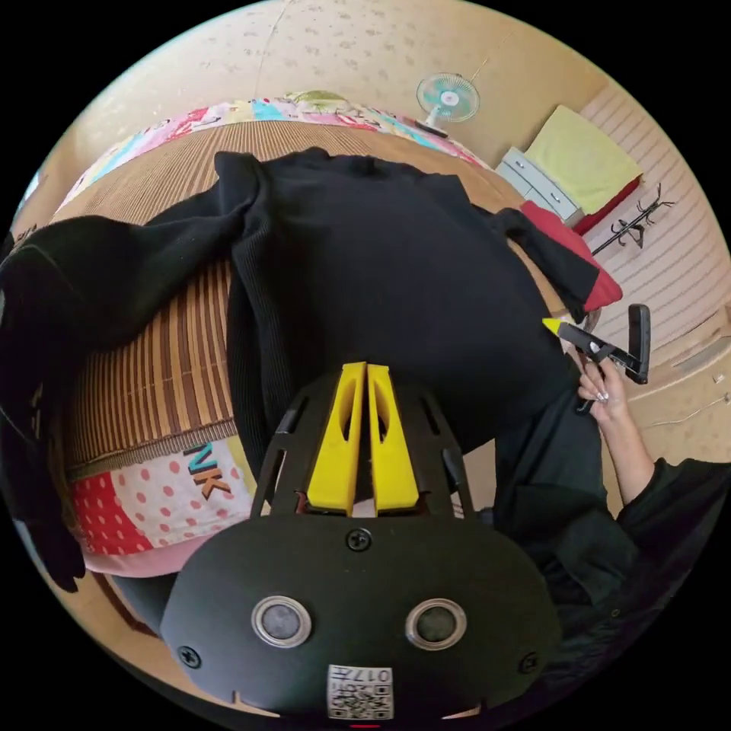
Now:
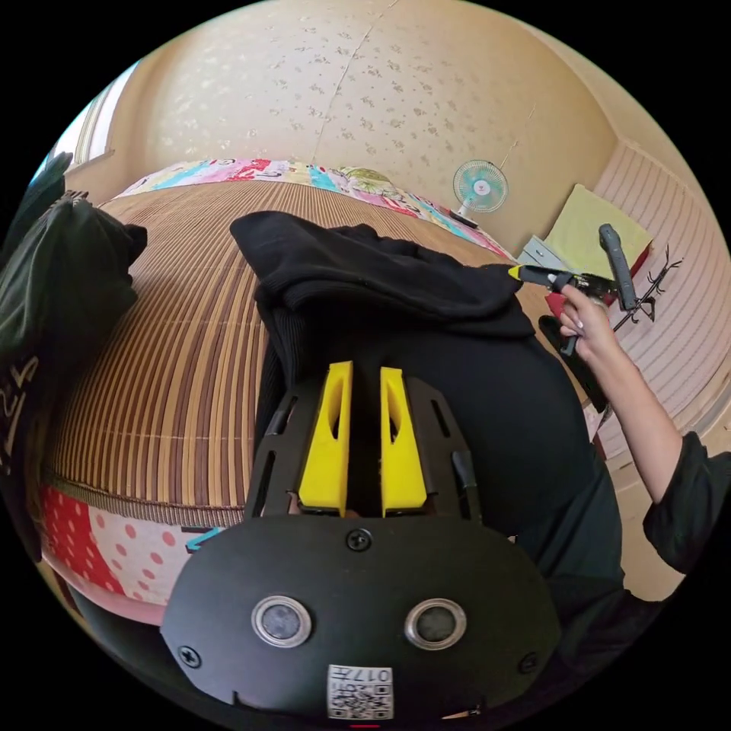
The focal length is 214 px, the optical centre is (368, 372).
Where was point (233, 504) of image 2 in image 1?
[221, 418]
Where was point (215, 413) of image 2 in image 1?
[194, 349]
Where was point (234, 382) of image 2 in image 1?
[205, 320]
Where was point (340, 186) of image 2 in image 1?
[288, 113]
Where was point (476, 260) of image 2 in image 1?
[444, 168]
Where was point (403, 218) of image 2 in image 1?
[360, 134]
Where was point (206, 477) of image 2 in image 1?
[197, 403]
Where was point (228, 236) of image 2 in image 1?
[175, 194]
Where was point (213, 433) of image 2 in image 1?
[196, 366]
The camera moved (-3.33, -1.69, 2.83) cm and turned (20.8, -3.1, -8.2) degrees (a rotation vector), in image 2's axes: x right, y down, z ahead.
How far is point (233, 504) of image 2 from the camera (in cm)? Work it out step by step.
In image 1: (221, 418)
Lens distortion: too large to triangulate
Estimated depth ≈ 12.0 cm
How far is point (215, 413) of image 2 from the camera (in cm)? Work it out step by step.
In image 1: (194, 349)
Lens distortion: too large to triangulate
Estimated depth ≈ 15.2 cm
